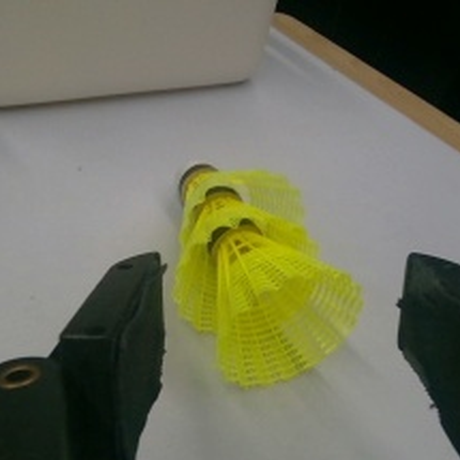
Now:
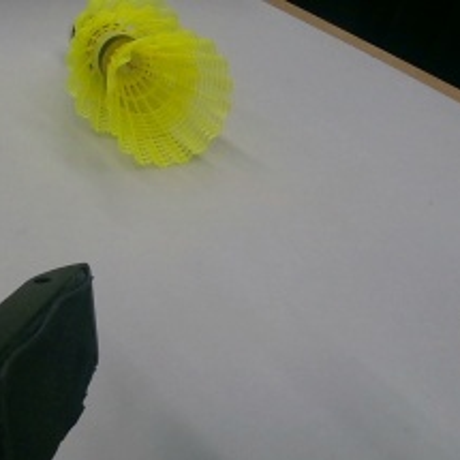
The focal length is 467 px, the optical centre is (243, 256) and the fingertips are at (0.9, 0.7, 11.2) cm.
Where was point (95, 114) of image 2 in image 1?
[197, 308]
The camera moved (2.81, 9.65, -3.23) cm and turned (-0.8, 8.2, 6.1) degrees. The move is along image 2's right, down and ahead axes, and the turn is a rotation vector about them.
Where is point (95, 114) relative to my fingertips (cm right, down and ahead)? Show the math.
Match in image 1: (197, 308)
Lens distortion: small
With the camera's turn undone = (197, 308) rotated by (0.8, -8.2, -6.1) degrees = (134, 311)
Parallax in y = 311 - 114 = 197 px
Pixels from centre = 311 - 256 = 55 px
Depth = (focal length * move down - pixels from centre * move ahead) / parallax = (467 * 9.65 - 55 * (-3.23)) / 197 = (4506.55 - (-177.65)) / 197 = 4684.2 / 197 = 23.8 cm
Right of the camera = (x - centre x) * depth / focal length = (95 - 243) * 23.8 / 467 = -7.5 cm
Down from the camera = (y - centre y) * depth / focal length = (114 - 256) * 23.8 / 467 = -7.2 cm
From the fingertips = (right, down, depth) - fingertips = (-7.5, -7.2, 23.8) - (0.9, 0.7, 11.2) = (-8.4, -7.9, 12.6) cm
Is that point where the fingertips would close? no
